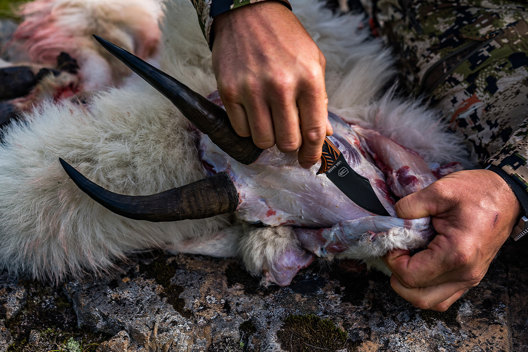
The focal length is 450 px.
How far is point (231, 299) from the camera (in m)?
0.47
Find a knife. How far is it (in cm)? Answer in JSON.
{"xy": [349, 179], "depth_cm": 44.8}
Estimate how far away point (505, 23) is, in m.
0.55
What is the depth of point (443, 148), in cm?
53.5
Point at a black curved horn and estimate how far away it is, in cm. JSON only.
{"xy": [166, 201], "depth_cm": 39.5}
